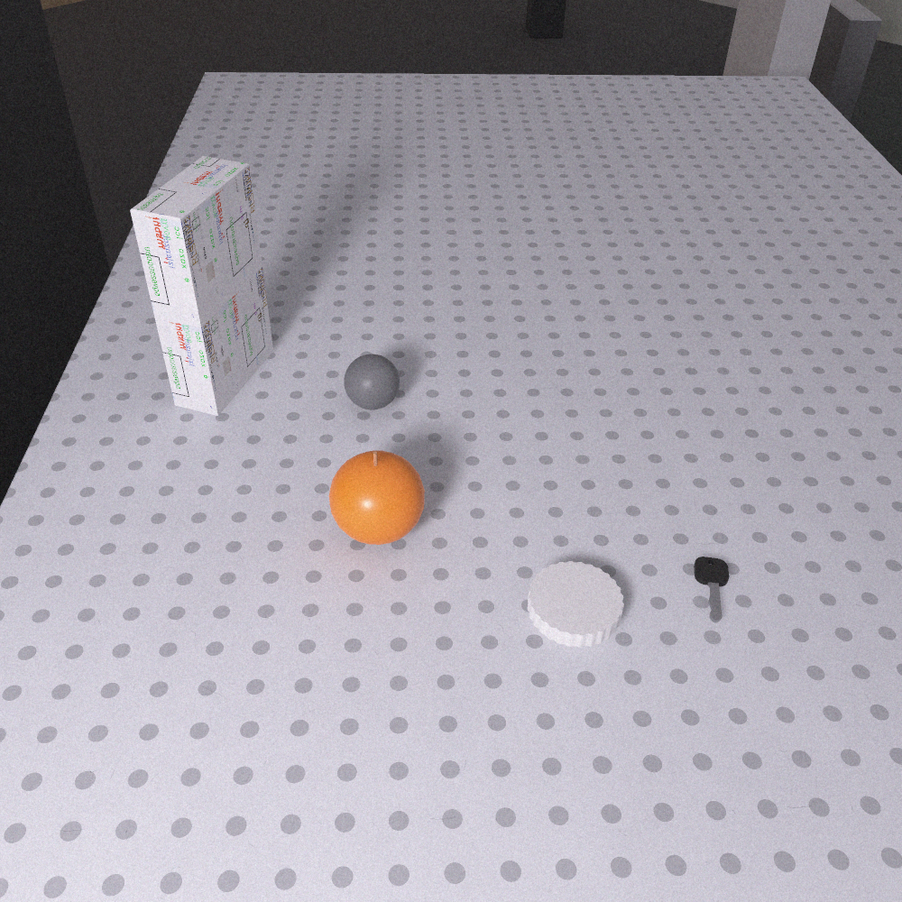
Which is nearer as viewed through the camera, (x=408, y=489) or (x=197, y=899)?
(x=197, y=899)

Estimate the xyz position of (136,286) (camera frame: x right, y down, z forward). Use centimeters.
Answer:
(-29.0, -15.2, 82.8)

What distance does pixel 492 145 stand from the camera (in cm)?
108.8

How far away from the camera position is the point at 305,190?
0.984 meters

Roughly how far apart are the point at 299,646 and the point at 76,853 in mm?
154

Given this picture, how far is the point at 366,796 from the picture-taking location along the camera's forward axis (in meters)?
0.461

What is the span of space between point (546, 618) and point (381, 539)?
115 mm

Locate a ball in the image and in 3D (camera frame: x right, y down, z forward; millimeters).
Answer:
(372,381), at (-59, -51, 669)

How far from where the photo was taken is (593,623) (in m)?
0.532

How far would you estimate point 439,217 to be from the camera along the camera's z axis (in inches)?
37.13

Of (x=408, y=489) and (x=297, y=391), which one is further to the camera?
(x=297, y=391)

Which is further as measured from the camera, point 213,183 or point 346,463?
point 213,183

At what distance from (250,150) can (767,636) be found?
820 millimetres

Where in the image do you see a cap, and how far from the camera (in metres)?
(575,603), 0.543 metres

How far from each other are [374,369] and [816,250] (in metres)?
0.508

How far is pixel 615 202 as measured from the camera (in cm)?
97.9

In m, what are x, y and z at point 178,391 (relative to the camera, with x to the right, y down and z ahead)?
(-0.208, -0.046, 0.685)

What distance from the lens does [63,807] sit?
1.485ft

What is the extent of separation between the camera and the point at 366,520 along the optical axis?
55.7cm
